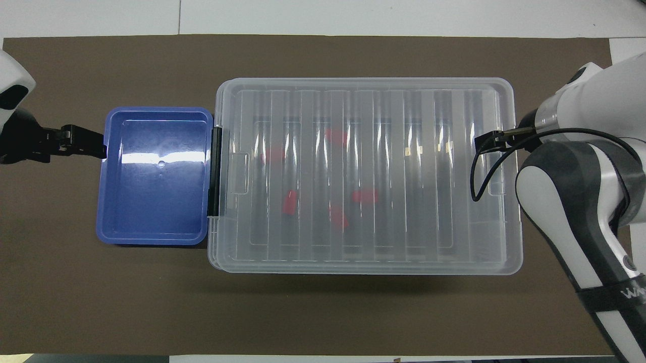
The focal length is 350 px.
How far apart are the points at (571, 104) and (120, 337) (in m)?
0.982
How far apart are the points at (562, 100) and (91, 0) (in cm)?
110.5
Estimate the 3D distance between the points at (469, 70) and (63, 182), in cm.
105.9
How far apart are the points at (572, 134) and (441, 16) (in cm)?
61.0
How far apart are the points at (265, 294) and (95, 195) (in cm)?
48.3
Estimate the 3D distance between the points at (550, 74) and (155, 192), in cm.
103.8
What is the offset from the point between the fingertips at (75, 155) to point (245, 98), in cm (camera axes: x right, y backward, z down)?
23.0, -16.3, -12.9
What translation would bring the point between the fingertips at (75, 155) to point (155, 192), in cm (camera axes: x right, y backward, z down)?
-2.0, -30.3, 7.0
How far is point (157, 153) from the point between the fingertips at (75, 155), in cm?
31.4
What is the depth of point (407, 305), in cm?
82.0
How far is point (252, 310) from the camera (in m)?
0.820
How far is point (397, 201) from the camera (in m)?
0.678
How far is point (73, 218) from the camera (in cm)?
84.7
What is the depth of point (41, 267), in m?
0.835
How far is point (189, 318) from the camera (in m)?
0.818
